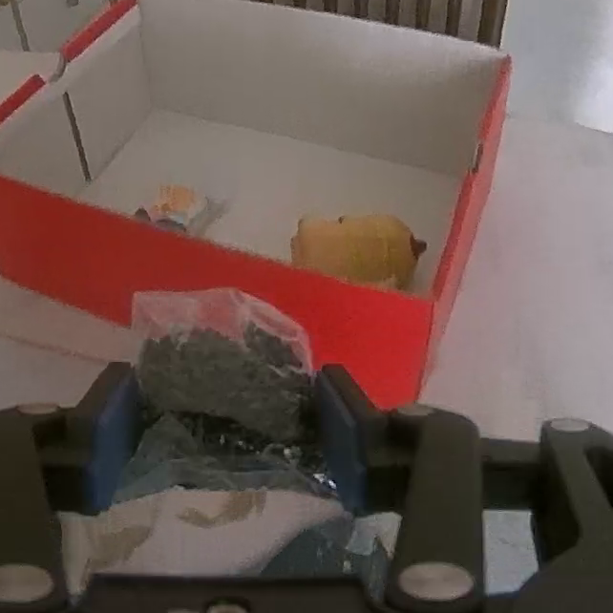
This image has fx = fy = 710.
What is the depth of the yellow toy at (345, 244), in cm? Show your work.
Actual span ≈ 7.5 cm
Endpoints: (293, 236), (419, 257)
Apparent span = √((419 - 293)² + (257 - 236)²) = 128 px
Depth = focal length × actual span / apparent span = 710 × 7.5 / 128 = 41.6 cm
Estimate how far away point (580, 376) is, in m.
0.366
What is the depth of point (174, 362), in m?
0.134
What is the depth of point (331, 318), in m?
0.314
